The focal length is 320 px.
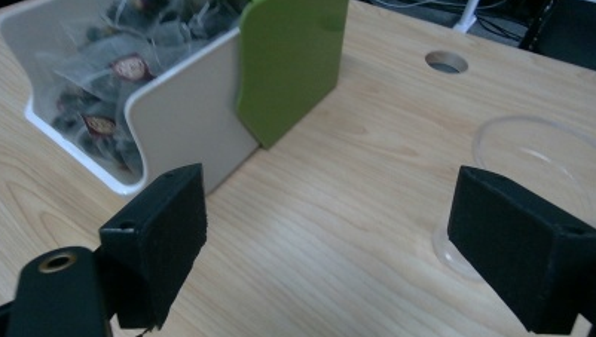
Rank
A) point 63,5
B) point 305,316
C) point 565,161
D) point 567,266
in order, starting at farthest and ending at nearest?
point 565,161
point 63,5
point 305,316
point 567,266

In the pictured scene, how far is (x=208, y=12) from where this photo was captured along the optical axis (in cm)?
22.2

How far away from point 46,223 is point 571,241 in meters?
0.294

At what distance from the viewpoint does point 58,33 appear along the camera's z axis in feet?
0.739

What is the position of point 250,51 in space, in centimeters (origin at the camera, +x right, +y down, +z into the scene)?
(-3.0, -7.3, 20.0)

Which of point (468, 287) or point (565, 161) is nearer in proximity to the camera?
point (468, 287)

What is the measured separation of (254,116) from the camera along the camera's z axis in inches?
9.46

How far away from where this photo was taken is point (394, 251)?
0.227 metres

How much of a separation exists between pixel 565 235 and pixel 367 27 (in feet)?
1.402

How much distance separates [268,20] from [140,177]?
0.128m

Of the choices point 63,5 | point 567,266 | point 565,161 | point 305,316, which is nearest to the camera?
point 567,266

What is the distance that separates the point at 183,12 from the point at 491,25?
1.914m

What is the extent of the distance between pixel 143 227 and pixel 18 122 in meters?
0.337

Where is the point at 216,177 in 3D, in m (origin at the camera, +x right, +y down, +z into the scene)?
(-0.063, 0.007, 0.248)

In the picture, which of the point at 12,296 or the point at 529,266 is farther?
the point at 12,296

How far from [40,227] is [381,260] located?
0.246 metres

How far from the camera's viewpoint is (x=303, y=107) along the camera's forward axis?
0.995 ft

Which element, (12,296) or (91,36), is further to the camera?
(91,36)

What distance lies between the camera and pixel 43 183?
0.256m

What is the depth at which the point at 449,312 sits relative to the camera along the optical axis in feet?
0.663

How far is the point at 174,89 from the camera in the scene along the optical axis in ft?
0.557

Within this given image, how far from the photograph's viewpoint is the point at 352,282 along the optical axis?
21.2cm

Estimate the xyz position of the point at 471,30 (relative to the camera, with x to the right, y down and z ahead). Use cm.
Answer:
(88.6, -70.5, 164.7)
